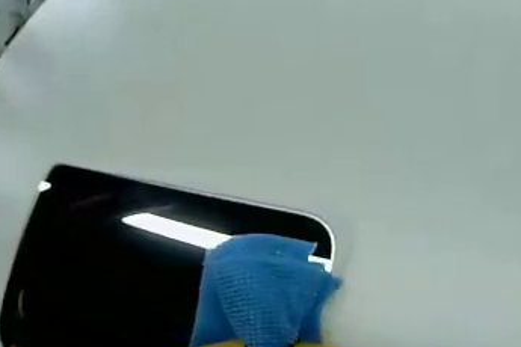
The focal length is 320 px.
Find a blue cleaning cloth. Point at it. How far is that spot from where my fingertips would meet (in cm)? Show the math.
Where the fingertips would meet: pixel (281, 330), depth ≈ 12.8 cm
Blue cleaning cloth: pixel (263, 294), depth ≈ 10.5 cm
Forward = object depth − fingertip depth = 10.5 − 12.8 = -2.3 cm
Right of the fingertips ≈ -0.8 cm
Down from the fingertips ≈ -2.3 cm
Straight-line distance = √(forward² + right² + down²) = √((-2.3)² + (-0.8)² + (-2.3)²) = 3.3 cm
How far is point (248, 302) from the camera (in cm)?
10.4
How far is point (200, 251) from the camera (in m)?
0.15
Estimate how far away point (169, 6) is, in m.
0.27
